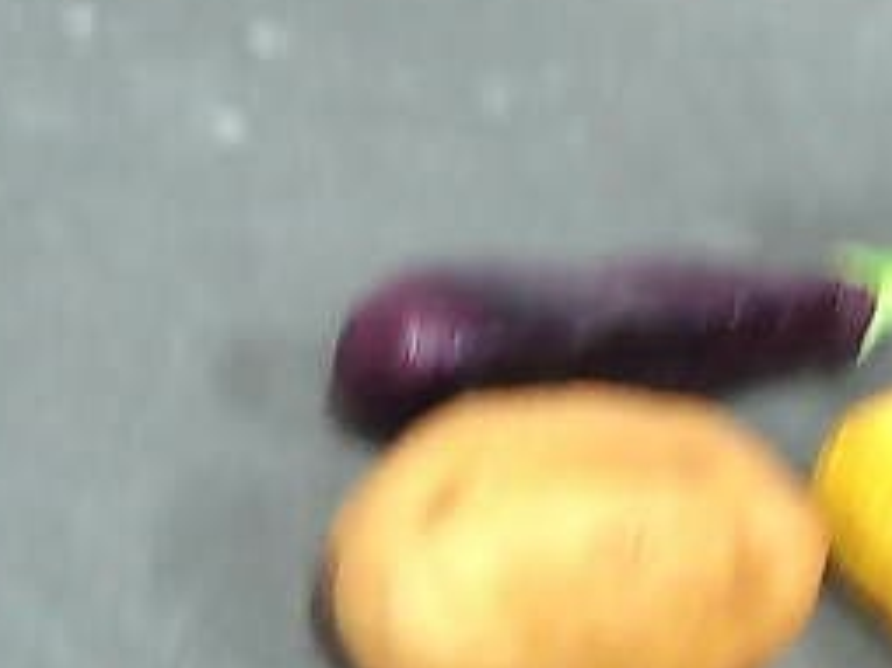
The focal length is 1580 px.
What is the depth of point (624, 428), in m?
0.291
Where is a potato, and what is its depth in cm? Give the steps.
Pixel: (575, 554)
Edge pixels: (323, 557), (827, 557)
Size in pixels = 827 - 323 = 504 px
True size ≈ 9.2 cm
Depth = focal length × true size / size in pixels = 1580 × 9.2 / 504 = 28.8 cm
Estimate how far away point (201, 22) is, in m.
0.549
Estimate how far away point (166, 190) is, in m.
0.451
